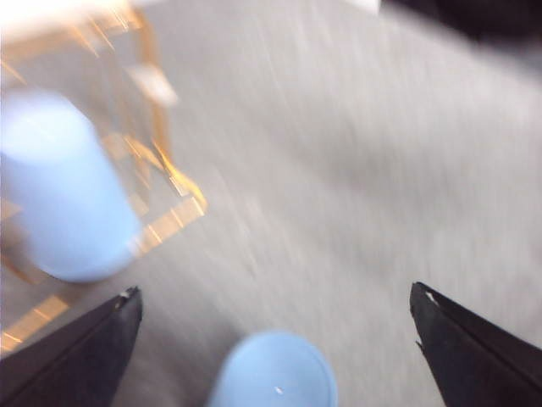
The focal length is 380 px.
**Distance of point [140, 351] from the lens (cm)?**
31.5 centimetres.

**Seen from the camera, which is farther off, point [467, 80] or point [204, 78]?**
Point [467, 80].

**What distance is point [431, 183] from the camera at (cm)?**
50.4 centimetres.

